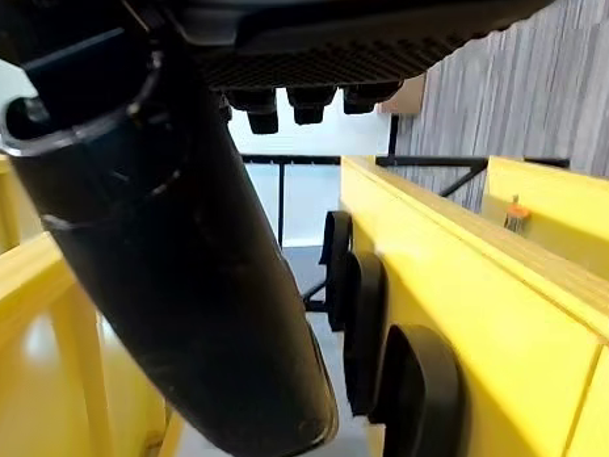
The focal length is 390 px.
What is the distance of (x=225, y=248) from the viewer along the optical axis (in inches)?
2.36

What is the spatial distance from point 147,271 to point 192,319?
11 millimetres

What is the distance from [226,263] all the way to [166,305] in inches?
0.44

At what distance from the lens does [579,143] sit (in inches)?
41.23

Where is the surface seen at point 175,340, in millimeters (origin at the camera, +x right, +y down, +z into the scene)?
(-21, 18, 62)

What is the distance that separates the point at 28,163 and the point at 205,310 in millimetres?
32

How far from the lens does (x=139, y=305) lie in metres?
0.058

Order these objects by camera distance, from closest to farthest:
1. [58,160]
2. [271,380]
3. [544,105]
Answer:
1. [58,160]
2. [271,380]
3. [544,105]

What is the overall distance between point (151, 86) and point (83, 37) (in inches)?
0.42

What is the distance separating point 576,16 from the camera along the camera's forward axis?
41.18 inches

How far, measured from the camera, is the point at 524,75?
1239 millimetres

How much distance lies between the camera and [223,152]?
6.0 cm

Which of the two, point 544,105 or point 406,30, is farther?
point 544,105

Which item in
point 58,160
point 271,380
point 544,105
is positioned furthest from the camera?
point 544,105

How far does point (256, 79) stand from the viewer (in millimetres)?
73

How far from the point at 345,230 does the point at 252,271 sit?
0.794 m

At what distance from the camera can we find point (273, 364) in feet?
0.229

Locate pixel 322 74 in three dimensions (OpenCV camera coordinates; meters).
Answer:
(0.003, -0.028, 0.074)

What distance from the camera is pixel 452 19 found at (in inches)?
2.32

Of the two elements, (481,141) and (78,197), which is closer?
(78,197)

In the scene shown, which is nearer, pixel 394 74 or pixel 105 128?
pixel 105 128

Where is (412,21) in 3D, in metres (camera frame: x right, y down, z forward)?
(0.015, -0.029, 0.057)

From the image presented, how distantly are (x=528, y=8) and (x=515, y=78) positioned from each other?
143.2 cm
